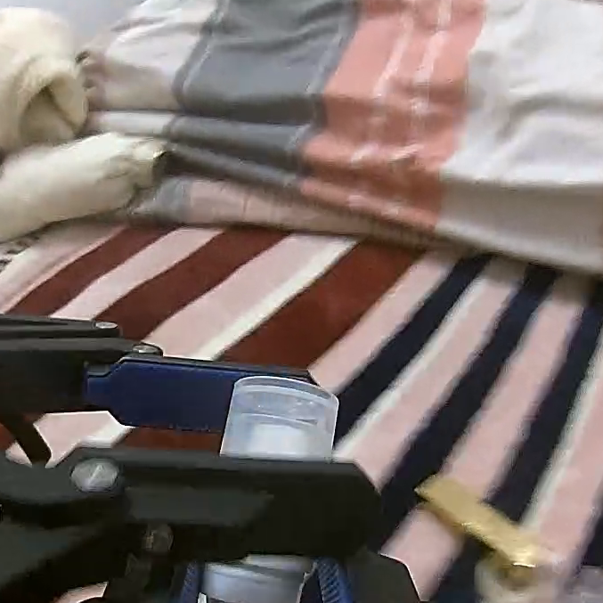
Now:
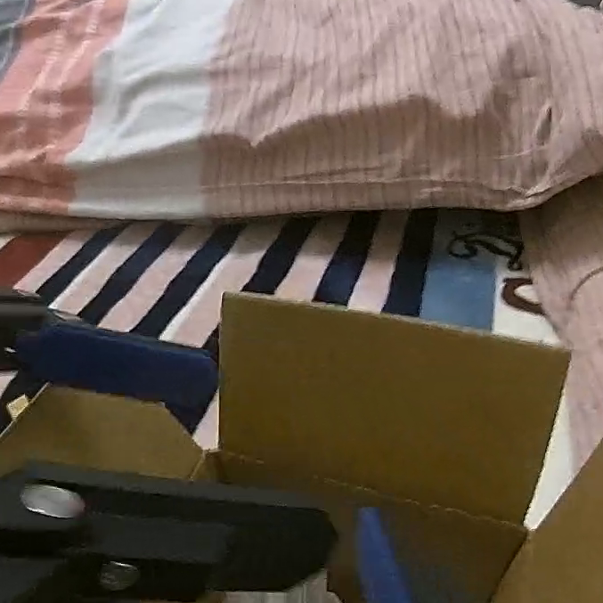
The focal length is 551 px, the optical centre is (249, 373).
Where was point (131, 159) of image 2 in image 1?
[525, 189]
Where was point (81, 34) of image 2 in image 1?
[433, 24]
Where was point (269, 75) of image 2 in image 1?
out of view
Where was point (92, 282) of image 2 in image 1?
[474, 325]
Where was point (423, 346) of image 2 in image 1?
out of view
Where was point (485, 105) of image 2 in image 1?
out of view
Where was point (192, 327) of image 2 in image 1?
out of view
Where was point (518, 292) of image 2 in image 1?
out of view
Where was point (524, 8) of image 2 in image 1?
out of view
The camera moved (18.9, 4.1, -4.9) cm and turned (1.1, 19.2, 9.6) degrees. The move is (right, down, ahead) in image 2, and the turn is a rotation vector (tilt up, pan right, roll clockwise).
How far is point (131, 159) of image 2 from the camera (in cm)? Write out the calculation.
Match in image 1: (525, 189)
Lens distortion: too large to triangulate
Depth ≈ 54.2 cm
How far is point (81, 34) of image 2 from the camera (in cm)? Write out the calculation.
Match in image 1: (433, 24)
Lens distortion: too large to triangulate
Depth ≈ 61.5 cm
